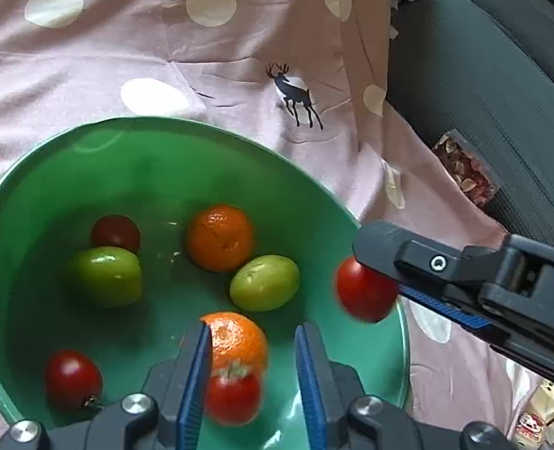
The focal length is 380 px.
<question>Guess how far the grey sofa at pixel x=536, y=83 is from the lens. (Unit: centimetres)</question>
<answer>57.4</answer>
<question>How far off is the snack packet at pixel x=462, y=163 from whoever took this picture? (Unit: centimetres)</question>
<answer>53.1</answer>
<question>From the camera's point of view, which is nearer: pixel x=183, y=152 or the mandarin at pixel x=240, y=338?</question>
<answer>mandarin at pixel x=240, y=338</answer>
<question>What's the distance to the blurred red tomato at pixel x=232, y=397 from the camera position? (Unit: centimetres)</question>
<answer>15.0</answer>
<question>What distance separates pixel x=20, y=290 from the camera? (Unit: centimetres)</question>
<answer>15.3</answer>
